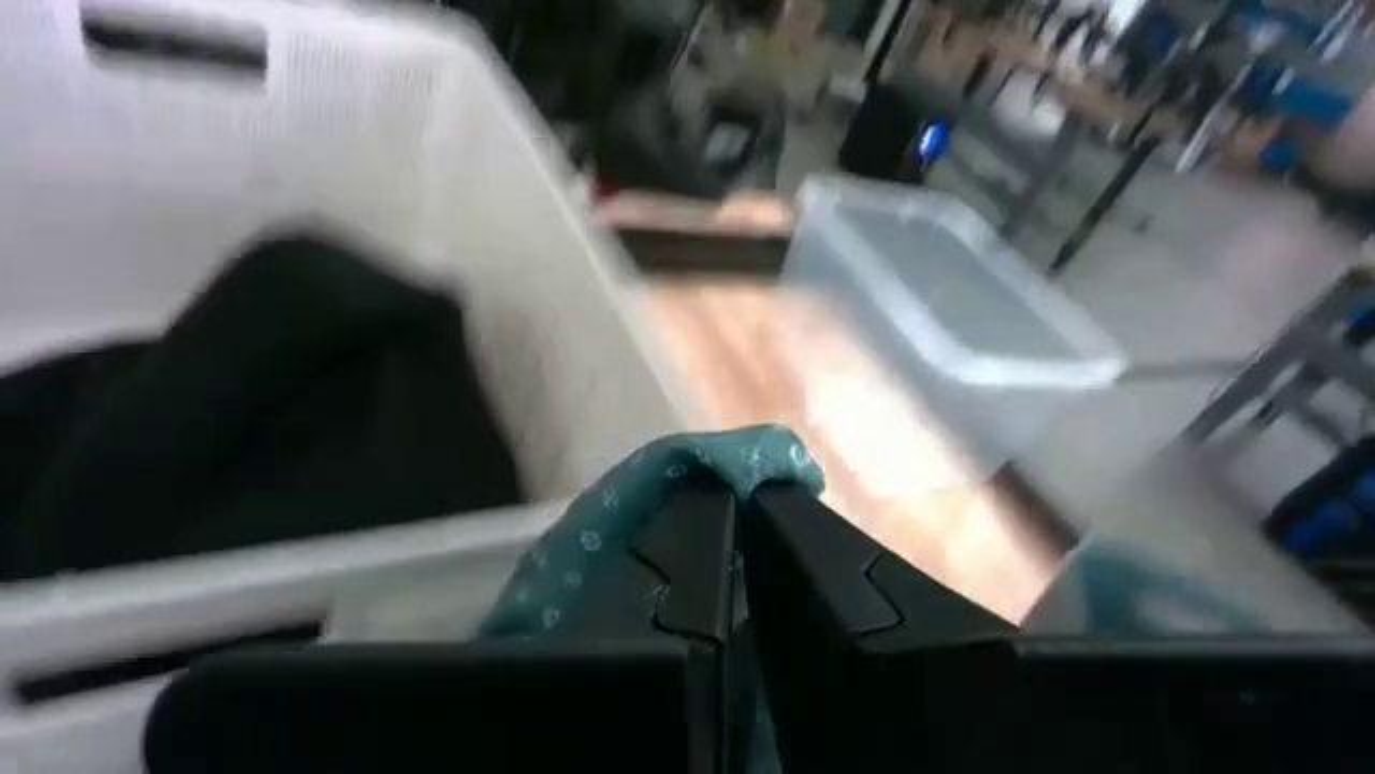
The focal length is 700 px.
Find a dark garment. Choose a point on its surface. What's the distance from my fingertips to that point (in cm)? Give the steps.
Where the fingertips would meet: pixel (752, 504), depth ~ 10.9 cm
Dark garment: pixel (288, 422), depth ~ 24.4 cm
Forward = object depth - fingertip depth = 24.4 - 10.9 = 13.5 cm
Right of the fingertips ~ -15.0 cm
Down from the fingertips ~ -0.5 cm
Total distance = sqrt(forward**2 + right**2 + down**2) = sqrt(13.5**2 + (-15.0)**2 + (-0.5)**2) = 20.2 cm
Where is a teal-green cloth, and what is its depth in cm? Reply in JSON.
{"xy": [757, 454], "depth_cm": 10.1}
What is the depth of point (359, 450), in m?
0.238
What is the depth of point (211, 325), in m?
0.247
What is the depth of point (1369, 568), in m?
2.094
